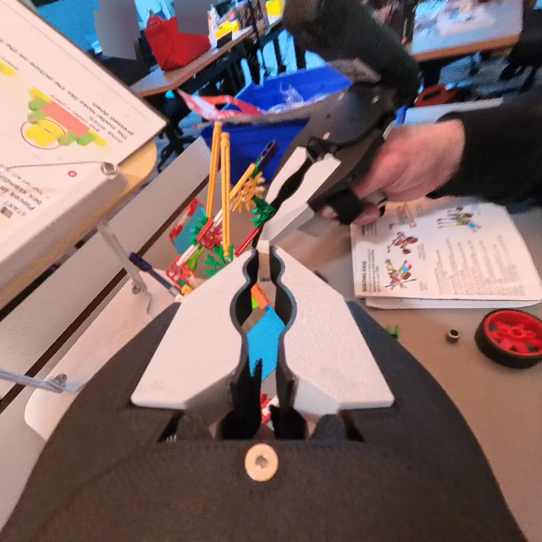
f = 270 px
**what is distance of pixel column 269, row 264 to the camera
Answer in cm. Roughly is fine. Format: JSON**
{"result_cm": 14}

**Tell me which of pixel column 532, row 86 and pixel column 113, row 373 is more distant from the lens. Format: JSON**
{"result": "pixel column 532, row 86"}

**Say the depth of pixel column 137, row 309. Answer in cm. Roughly is fine. Format: JSON**
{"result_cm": 35}

**Compute the depth of pixel column 535, row 499 in camera coordinates. Answer in cm. Roughly is fine. Format: JSON**
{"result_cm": 16}

